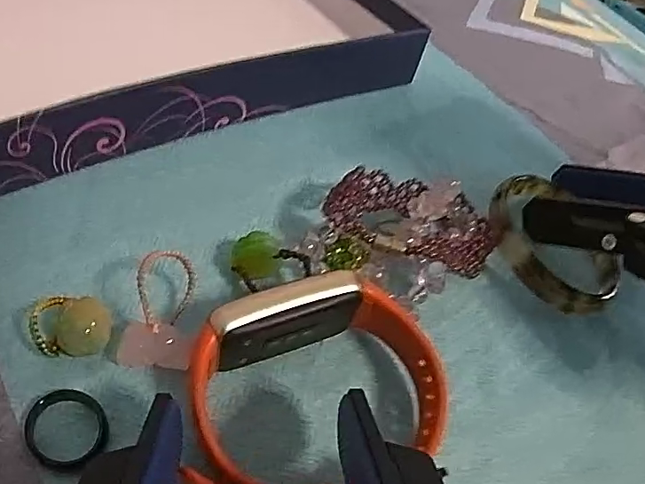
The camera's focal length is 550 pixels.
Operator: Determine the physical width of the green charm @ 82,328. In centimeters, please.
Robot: 1.6 centimetres
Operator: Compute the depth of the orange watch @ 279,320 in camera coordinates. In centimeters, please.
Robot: 13.6 centimetres
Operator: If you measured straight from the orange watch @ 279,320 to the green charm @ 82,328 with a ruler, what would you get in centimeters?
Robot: 5.2 centimetres
